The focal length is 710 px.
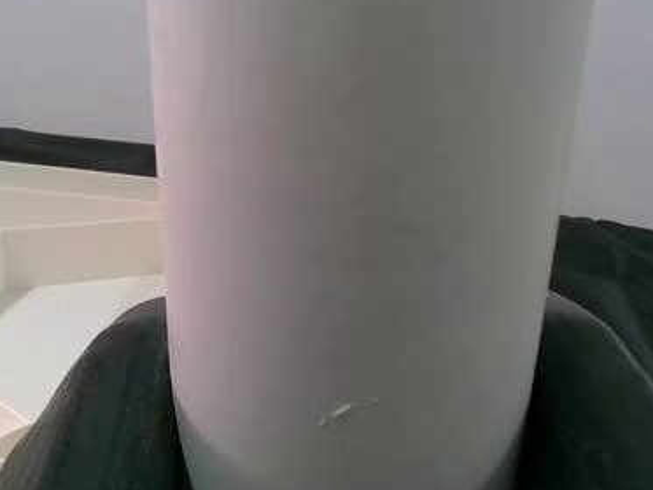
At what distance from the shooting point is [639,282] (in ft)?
1.72

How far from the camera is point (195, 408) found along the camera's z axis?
64 millimetres

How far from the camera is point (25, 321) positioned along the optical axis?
33.9 centimetres

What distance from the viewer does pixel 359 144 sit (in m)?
0.05

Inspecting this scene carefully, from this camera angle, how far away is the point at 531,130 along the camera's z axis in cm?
5.7

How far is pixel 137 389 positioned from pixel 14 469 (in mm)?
12

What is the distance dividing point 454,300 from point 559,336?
19mm

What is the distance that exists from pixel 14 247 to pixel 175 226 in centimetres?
34.4

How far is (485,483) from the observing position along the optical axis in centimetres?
6.6

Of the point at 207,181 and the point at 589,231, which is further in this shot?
the point at 589,231

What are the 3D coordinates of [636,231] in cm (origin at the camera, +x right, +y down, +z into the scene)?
(24.8, -1.1, 59.1)

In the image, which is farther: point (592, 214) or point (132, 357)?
point (592, 214)

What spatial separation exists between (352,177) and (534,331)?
0.077 ft

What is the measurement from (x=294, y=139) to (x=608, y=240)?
57.1cm

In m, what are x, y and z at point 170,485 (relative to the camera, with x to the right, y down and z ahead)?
(-0.014, 0.022, 0.064)

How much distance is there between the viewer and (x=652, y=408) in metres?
0.06

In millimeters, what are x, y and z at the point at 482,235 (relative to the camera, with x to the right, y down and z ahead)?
(12, -1, 57)

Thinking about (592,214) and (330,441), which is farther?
(592,214)

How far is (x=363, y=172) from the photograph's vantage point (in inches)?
2.16

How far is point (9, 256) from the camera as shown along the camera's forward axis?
36.6cm
